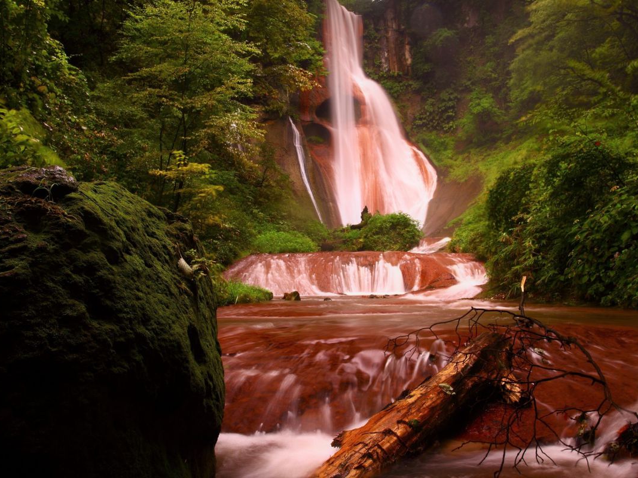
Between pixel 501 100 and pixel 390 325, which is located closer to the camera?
pixel 390 325

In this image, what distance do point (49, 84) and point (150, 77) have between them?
539 centimetres

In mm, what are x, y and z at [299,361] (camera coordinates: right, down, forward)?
(-172, 1123, 3570)

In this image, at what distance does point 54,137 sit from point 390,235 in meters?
12.8

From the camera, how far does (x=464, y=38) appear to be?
29.5 metres

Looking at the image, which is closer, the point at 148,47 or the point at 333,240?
the point at 148,47

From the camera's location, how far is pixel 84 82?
8199 mm

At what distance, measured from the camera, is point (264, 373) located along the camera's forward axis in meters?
3.45

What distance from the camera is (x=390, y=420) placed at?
2274 millimetres

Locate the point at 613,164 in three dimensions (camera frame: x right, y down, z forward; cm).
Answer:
(488, -123, 630)

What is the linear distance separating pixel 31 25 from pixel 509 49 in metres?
29.0

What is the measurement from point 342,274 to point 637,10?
14290 mm

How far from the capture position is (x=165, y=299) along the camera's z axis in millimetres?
1856

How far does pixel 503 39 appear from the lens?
2667cm

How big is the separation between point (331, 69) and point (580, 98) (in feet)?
53.5

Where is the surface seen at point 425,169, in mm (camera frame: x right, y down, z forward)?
(7024, -4585, 25449)

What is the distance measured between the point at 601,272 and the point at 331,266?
751 cm

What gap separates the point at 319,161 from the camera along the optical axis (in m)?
23.0

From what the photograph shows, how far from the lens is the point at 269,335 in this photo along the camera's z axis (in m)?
4.67

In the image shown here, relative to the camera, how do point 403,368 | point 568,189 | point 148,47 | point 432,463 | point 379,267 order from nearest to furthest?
point 432,463, point 403,368, point 568,189, point 148,47, point 379,267

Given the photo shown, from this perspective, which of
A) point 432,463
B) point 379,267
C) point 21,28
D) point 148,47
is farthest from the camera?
point 379,267

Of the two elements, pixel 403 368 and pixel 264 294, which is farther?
pixel 264 294

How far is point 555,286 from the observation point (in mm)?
6899
